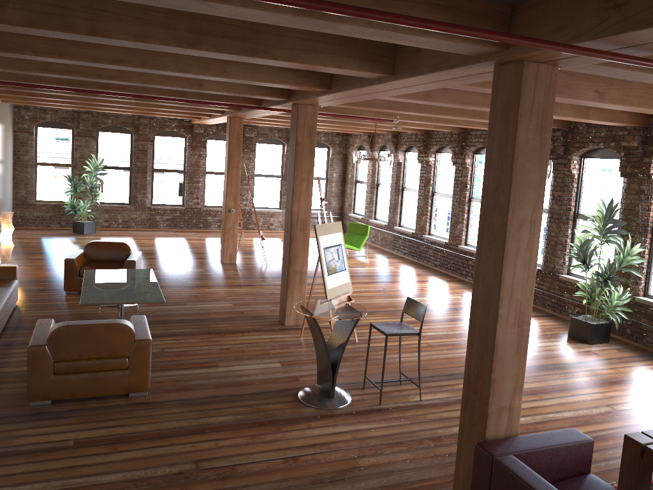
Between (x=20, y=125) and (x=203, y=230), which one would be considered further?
(x=203, y=230)

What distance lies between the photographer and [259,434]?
4.83 meters

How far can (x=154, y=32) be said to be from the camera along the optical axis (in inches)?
161

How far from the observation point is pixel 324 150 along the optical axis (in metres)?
17.9

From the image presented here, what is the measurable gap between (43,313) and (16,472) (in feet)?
13.4

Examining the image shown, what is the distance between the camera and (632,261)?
7.95m

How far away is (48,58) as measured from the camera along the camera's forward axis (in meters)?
5.21

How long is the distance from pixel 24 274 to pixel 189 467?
7.15 metres

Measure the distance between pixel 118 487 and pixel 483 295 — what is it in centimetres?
287

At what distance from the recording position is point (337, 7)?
2.43 metres

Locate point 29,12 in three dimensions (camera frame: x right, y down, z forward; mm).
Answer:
(-1995, -1387, 3797)

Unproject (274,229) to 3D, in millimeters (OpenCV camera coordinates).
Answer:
(-1600, 323, 17393)

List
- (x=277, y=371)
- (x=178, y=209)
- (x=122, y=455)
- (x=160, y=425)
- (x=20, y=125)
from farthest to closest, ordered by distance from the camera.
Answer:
(x=178, y=209)
(x=20, y=125)
(x=277, y=371)
(x=160, y=425)
(x=122, y=455)

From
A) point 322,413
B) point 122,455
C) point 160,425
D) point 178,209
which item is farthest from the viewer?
point 178,209

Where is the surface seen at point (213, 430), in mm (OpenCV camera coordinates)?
(-966, 1819, 4847)

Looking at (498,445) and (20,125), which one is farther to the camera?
(20,125)

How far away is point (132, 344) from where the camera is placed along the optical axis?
531 centimetres

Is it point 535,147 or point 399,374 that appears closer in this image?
point 535,147

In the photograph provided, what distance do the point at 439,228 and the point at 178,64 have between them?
8.87m

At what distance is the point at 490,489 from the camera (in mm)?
3568

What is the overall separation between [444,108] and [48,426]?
6.48 m

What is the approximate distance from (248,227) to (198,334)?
9.86 meters

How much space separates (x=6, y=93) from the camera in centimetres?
1014
